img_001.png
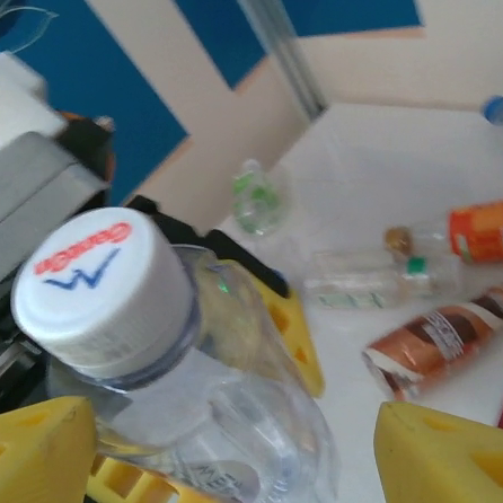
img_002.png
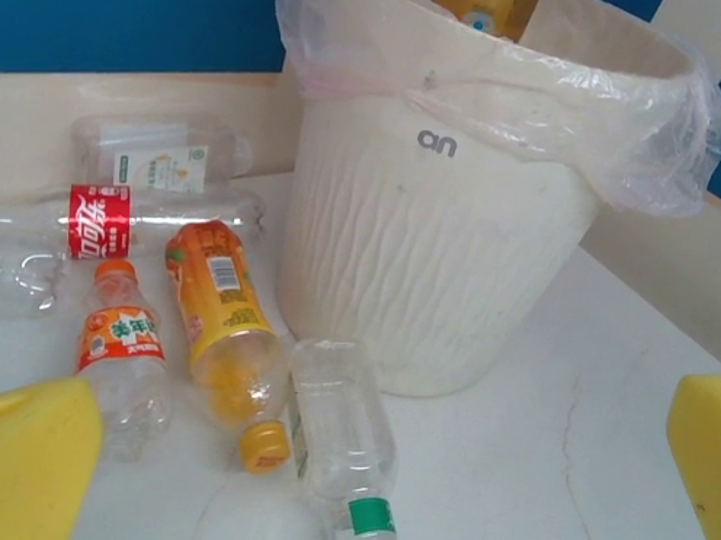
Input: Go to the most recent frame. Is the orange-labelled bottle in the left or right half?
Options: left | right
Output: left
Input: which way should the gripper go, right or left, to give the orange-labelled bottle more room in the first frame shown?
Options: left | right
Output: left
